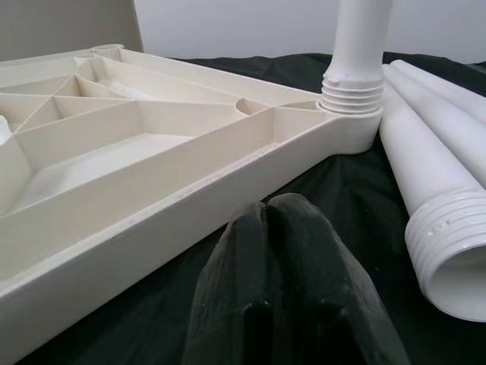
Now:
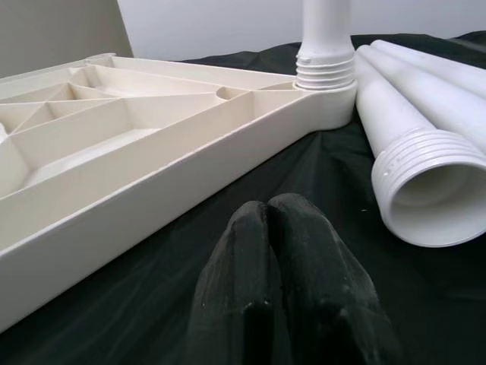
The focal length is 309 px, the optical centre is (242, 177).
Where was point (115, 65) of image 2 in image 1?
[123, 59]
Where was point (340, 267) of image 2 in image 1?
on the gripper
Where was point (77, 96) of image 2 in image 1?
[83, 92]
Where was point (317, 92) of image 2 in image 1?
[342, 116]
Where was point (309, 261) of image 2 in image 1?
on the gripper
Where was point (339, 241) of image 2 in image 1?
on the gripper
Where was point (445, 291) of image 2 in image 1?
out of view
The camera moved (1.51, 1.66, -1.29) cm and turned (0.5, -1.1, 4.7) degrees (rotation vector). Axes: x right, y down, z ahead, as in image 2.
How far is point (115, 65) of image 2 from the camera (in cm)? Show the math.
Match in image 1: (123, 59)
Lens distortion: small
Without the rotation = (123, 59) rotated by (-0.5, 1.1, -4.7) degrees = (121, 73)
Parallax in y = 73 - 65 = 8 px, too small to triangulate
Depth ≈ 46.6 cm
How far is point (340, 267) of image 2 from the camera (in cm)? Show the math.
Match in image 1: it moves with the camera, so can't triangulate
Depth ≈ 6.2 cm
